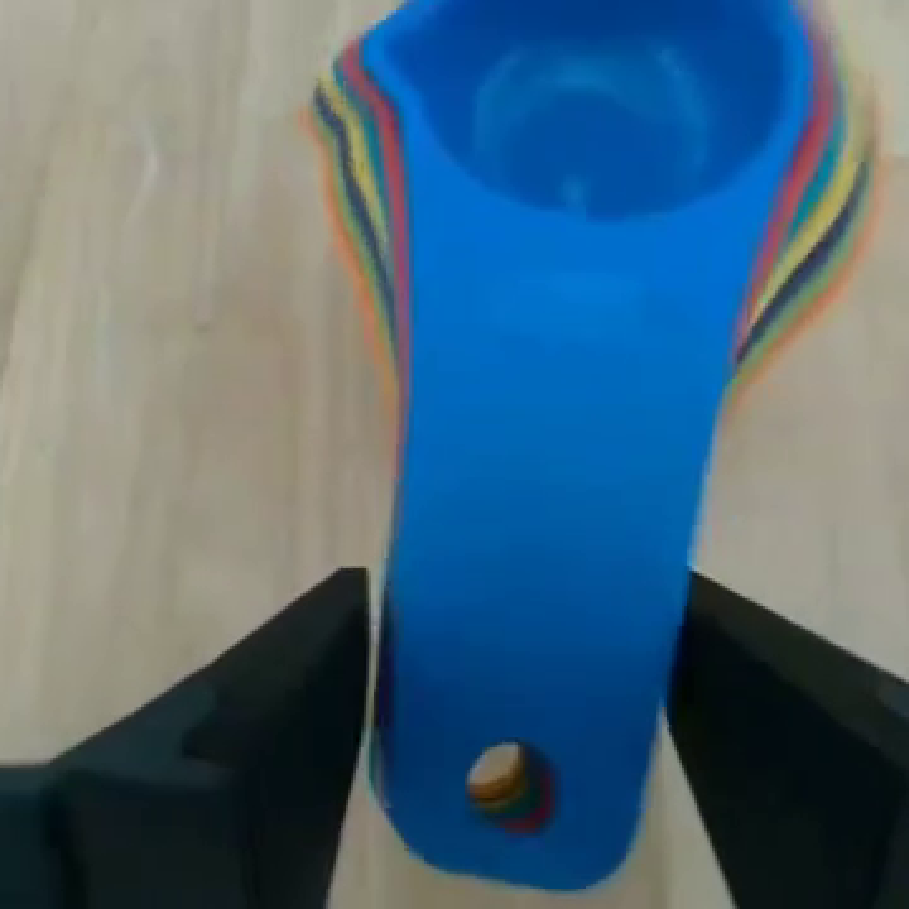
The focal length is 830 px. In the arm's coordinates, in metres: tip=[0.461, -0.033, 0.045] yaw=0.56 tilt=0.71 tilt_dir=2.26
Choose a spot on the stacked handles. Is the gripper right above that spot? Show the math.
Stacked handles: pixel (539, 546)
Where the gripper would land: (506, 599)
Error right in the picture ≈ 0.004 m
Error up in the picture ≈ 0.001 m
Picture right, in the arm's axes = (cos(yaw), sin(yaw)) = (cos(0.56), sin(0.56)) = (0.847, 0.531)
Picture up, in the arm's axes = (-sin(yaw), cos(yaw)) = (-0.531, 0.847)
Move = error right × picture right + error up × picture up = 0.004 × (0.847, 0.531) + 0.001 × (-0.531, 0.847) = (0.003, 0.003) m
Goal = tip + move = (0.461, -0.033) + (0.003, 0.003) = (0.464, -0.030) m
Distance to move = √(0.003² + 0.003²) = 0.004 m
Lined up (within 0.02 m)? 0.004 < 0.02, so yes
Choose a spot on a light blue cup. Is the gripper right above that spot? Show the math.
Light blue cup: pixel (589, 114)
Where the gripper would land: (506, 599)
Error right in the picture ≈ 0.012 m
Error up in the picture ≈ 0.051 m
Picture right, in the arm's axes = (cos(yaw), sin(yaw)) = (cos(0.56), sin(0.56)) = (0.847, 0.531)
Picture up, in the arm's axes = (-sin(yaw), cos(yaw)) = (-0.531, 0.847)
Move = error right × picture right + error up × picture up = 0.012 × (0.847, 0.531) + 0.051 × (-0.531, 0.847) = (-0.017, 0.050) m
Goal = tip + move = (0.461, -0.033) + (-0.017, 0.050) = (0.444, 0.017) m
Distance to move = √((-0.017)² + 0.050²) = 0.053 m
Lined up (within 0.02 m)? 0.053 ≥ 0.02, so no
